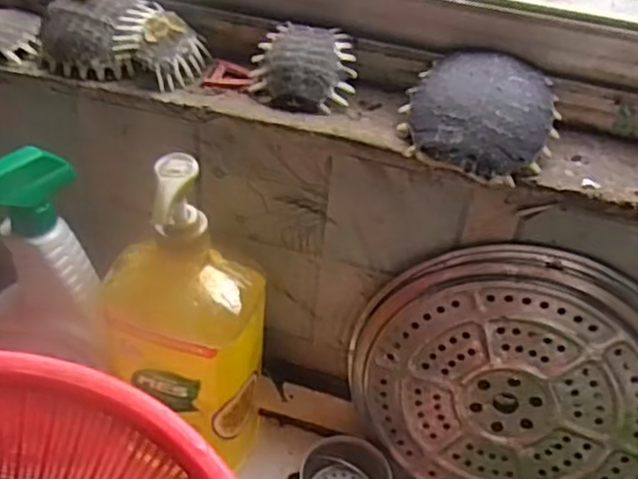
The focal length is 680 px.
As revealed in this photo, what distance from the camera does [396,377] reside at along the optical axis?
54.6 centimetres

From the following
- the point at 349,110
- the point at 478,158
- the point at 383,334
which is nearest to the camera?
the point at 478,158

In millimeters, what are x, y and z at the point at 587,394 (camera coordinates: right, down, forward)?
(199, 116, 505)

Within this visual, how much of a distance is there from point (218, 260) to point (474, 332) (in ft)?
0.650

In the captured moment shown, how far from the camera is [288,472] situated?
0.610 metres

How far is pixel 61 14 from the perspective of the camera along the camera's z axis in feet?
1.650

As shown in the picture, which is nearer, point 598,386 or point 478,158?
point 478,158

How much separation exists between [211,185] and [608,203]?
0.921ft

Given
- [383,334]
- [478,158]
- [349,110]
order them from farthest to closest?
[383,334] > [349,110] > [478,158]

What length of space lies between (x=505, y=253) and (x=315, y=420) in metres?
0.245

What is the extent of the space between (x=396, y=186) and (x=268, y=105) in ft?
0.357

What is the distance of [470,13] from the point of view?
1.569ft

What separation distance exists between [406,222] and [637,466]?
0.258 meters

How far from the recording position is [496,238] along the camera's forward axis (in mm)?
477

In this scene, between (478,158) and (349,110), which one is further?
(349,110)

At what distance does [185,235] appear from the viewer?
0.447m

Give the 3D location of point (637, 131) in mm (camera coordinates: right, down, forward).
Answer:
(223, -75, 475)

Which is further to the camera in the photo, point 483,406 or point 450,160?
point 483,406

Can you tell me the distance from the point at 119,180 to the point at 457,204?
0.269 meters

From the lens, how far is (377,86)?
494mm

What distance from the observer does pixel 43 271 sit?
0.514 metres

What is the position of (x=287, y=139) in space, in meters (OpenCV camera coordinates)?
(-0.022, -0.071, 0.477)

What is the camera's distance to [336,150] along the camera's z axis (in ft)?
1.551
